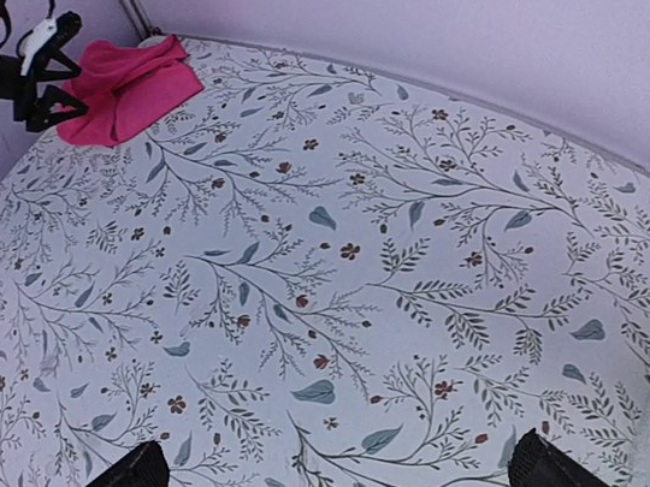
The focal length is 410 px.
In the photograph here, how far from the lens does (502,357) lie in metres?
0.285

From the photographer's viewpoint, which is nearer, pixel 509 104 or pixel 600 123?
pixel 600 123

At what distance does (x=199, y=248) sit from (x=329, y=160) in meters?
0.159

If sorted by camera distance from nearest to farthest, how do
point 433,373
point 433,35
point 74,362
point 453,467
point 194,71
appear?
point 453,467 < point 433,373 < point 74,362 < point 433,35 < point 194,71

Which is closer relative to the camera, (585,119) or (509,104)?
(585,119)

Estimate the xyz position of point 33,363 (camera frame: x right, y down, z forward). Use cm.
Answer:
(-32.2, 12.9, 35.9)

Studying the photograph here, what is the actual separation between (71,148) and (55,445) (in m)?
0.438

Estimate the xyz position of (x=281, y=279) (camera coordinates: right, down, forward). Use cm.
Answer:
(-3.8, 3.1, 35.6)

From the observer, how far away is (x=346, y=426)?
0.924ft

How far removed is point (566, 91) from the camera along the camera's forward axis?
36.0 centimetres

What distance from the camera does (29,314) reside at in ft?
1.293

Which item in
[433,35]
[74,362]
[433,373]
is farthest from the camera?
[433,35]

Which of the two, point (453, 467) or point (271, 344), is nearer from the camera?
point (453, 467)

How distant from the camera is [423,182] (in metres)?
0.382

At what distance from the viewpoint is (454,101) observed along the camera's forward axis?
0.434 m

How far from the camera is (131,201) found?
1.468ft

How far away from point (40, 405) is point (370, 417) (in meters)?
0.335

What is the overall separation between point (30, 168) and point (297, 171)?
478 mm

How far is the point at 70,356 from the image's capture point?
0.355m

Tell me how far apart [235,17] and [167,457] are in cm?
60.1

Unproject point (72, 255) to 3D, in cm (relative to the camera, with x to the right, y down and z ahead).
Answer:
(-30.0, 1.2, 42.5)

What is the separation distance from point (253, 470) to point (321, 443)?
0.190ft

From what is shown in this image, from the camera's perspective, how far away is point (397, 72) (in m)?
0.477
